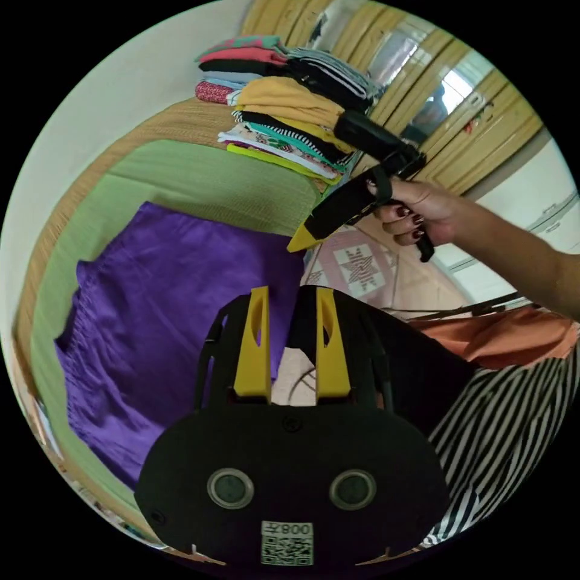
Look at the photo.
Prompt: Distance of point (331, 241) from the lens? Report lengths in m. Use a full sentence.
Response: Point (331, 241) has a depth from the camera of 1.004 metres.

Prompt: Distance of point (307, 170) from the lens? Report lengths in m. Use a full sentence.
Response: Point (307, 170) has a depth from the camera of 0.449 metres.

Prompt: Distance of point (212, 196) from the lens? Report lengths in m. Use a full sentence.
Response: Point (212, 196) has a depth from the camera of 0.374 metres.

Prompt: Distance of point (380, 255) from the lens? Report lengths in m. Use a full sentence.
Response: Point (380, 255) has a depth from the camera of 1.144 metres.

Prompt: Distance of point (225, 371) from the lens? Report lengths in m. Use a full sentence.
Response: Point (225, 371) has a depth from the camera of 0.069 metres.

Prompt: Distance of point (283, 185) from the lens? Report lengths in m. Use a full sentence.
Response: Point (283, 185) has a depth from the camera of 0.436 metres.

